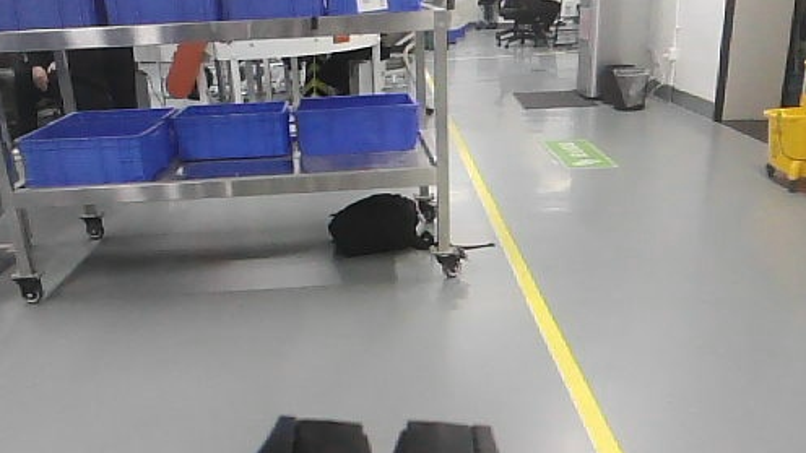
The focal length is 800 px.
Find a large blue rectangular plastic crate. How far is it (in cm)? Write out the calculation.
Location: (122, 145)
Edge pixels: (22, 152), (174, 143)
Apparent size = √((174 − 22)² + (152 − 143)²) = 152 px
Actual size ≈ 50.1 cm
Depth = focal length × actual size ÷ apparent size = 800 × 50.1 ÷ 152 = 263.7 cm
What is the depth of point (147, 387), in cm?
208.5
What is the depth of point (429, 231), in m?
3.123
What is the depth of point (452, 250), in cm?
266.6
